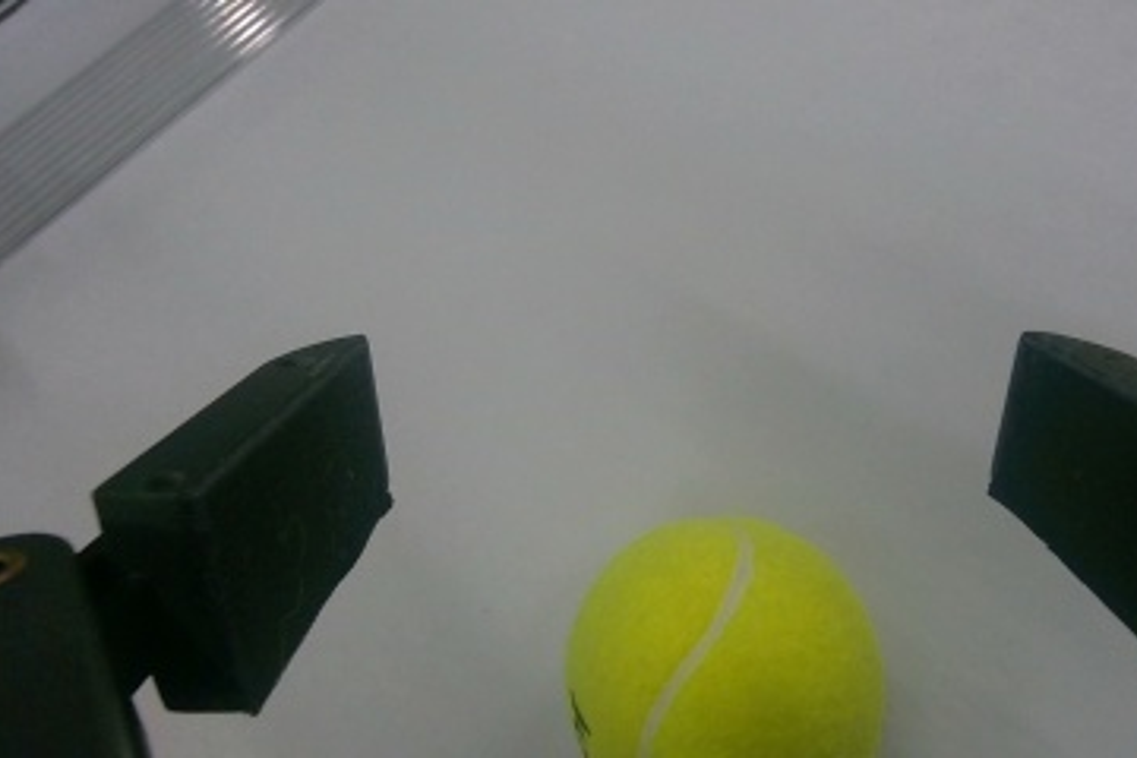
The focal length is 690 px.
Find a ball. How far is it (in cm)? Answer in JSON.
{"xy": [727, 645], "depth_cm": 12.0}
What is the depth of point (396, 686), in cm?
19.1
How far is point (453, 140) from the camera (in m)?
0.291
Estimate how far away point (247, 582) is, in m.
0.067
